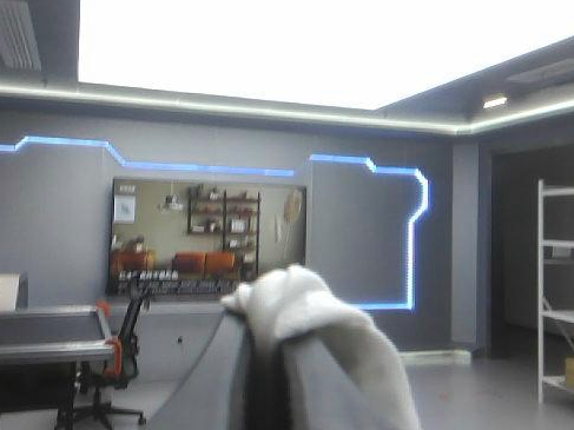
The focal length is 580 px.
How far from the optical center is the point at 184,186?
17.460ft

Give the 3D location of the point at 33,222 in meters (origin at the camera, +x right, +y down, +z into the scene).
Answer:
(-2.156, 0.060, 4.898)

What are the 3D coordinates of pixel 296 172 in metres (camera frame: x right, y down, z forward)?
(0.094, -0.428, 5.842)

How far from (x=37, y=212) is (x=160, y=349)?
62.52 inches

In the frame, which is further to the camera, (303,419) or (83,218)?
(83,218)

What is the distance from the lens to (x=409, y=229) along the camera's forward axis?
621.3 cm

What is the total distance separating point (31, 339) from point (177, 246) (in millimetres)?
2768

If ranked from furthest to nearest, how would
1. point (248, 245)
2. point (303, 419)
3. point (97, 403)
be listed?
point (248, 245) > point (97, 403) > point (303, 419)

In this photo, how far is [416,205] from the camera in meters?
6.297

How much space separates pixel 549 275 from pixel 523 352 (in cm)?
97.2

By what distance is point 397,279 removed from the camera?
239.36 inches

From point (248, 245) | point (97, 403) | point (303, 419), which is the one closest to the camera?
point (303, 419)

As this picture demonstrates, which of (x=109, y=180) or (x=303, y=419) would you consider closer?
(x=303, y=419)

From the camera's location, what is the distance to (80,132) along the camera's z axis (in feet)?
16.939

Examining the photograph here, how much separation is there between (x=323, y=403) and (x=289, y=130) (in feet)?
19.365

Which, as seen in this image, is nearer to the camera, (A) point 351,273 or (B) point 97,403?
(B) point 97,403

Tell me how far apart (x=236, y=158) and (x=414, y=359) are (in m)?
2.687

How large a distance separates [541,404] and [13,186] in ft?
15.317

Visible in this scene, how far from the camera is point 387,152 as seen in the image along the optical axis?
247.64 inches

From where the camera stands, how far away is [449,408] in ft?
15.231

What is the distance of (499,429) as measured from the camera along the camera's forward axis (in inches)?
166.75

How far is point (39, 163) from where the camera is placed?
4995 mm

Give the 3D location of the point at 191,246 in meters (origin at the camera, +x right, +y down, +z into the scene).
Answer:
(-0.862, 0.288, 5.237)
